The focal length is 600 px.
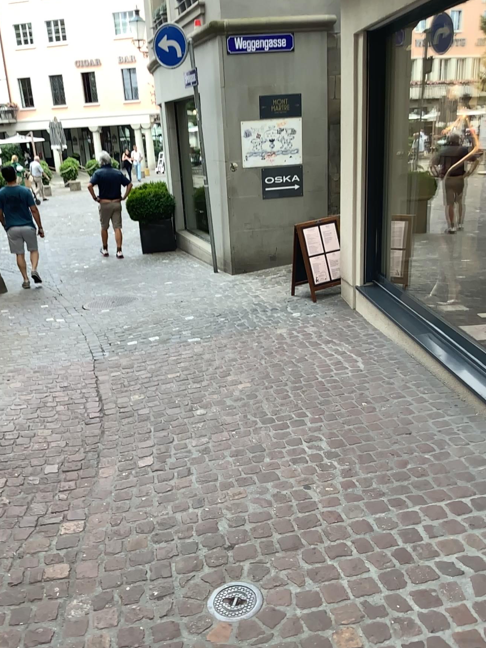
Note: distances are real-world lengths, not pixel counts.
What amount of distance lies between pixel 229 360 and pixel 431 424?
182 centimetres

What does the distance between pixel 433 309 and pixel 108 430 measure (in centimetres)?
268

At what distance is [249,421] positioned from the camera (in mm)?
3675

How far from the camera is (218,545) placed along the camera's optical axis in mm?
2545

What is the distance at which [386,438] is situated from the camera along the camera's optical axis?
3305 millimetres

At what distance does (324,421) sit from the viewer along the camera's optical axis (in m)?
3.58

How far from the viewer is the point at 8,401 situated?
4.21 m

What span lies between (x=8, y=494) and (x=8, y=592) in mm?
764

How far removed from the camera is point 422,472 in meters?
2.93

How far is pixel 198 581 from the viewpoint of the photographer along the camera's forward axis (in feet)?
7.67

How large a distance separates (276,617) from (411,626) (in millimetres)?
456

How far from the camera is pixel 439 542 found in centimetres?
242

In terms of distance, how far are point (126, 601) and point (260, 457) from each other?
1.15 m

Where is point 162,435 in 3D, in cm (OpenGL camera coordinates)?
(-49, -67, -359)

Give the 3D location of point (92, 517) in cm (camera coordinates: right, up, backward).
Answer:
(-71, -91, -281)

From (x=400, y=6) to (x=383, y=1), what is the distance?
38 centimetres

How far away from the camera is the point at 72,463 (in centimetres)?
332

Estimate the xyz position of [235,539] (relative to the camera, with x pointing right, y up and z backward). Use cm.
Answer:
(-3, -92, -257)
